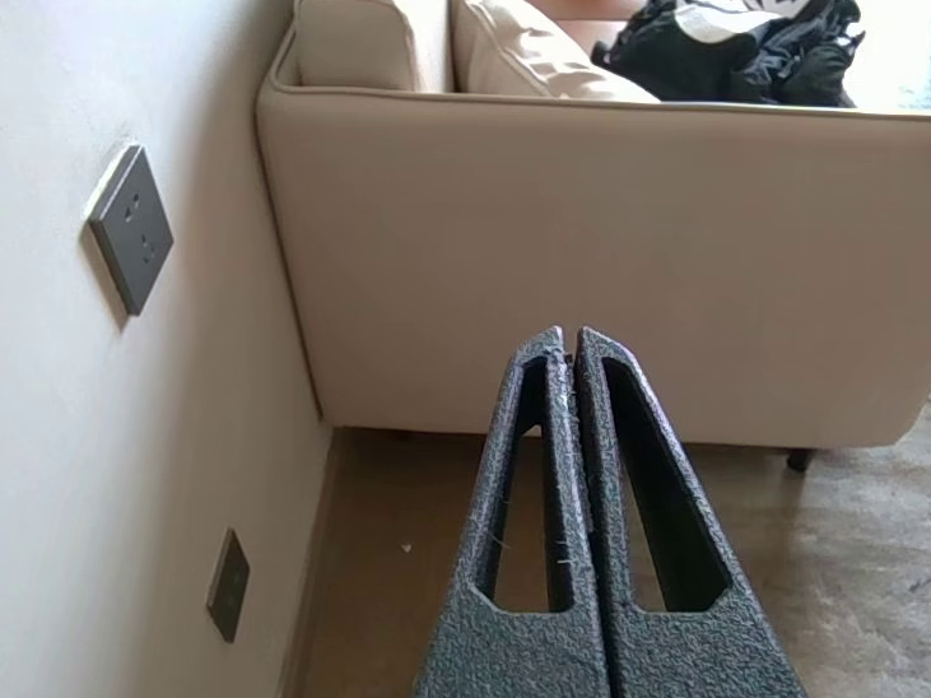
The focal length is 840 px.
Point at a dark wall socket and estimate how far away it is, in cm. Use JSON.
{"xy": [228, 589], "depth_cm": 80.1}
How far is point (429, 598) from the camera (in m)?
1.194
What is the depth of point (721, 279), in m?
0.952
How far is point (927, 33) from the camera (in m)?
2.354
